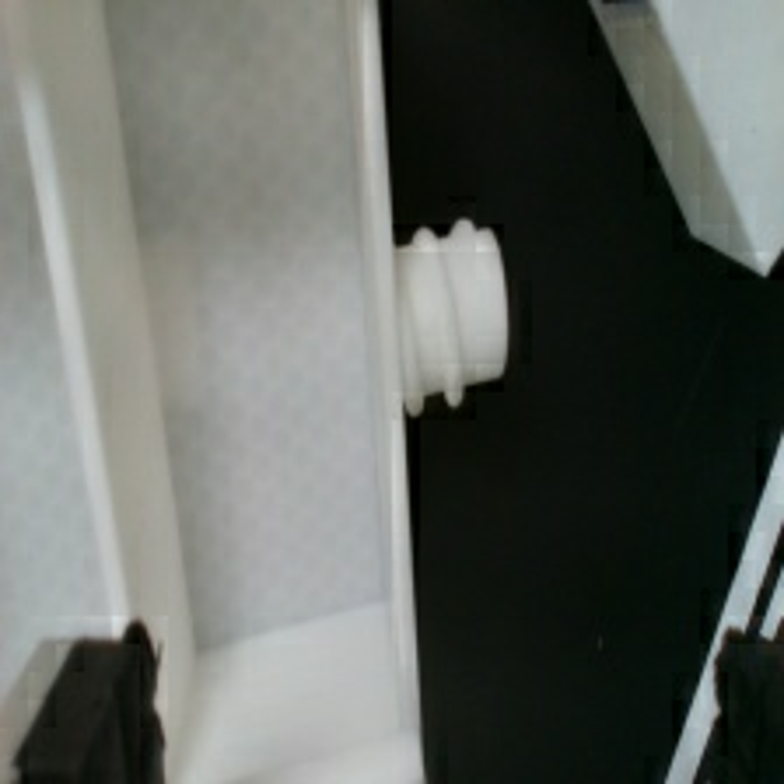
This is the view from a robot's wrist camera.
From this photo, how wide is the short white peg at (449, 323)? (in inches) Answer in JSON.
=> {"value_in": 0.9}
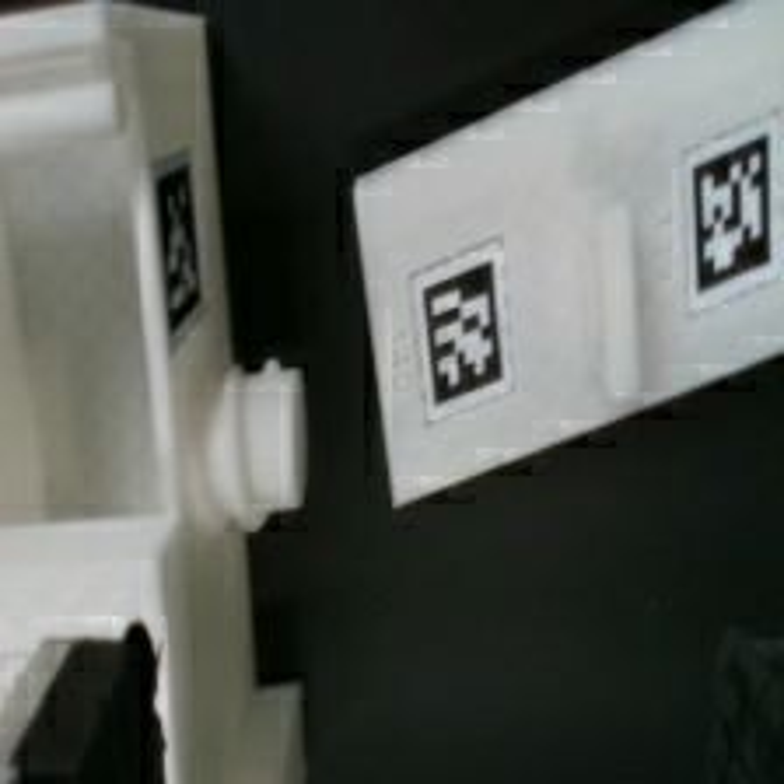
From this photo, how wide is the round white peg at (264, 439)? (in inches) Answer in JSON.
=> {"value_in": 0.9}
